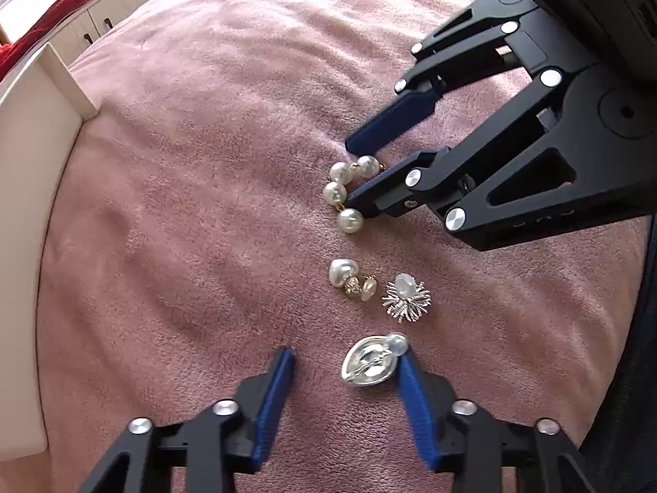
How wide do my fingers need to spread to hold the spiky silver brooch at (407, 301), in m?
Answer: 0.021 meters
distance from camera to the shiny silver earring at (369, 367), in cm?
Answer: 11.2 centimeters
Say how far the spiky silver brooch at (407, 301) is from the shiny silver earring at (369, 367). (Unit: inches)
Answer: 1.3 inches
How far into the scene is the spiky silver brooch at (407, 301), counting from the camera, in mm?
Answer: 123 millimeters
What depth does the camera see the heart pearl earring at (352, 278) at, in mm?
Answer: 125 millimeters
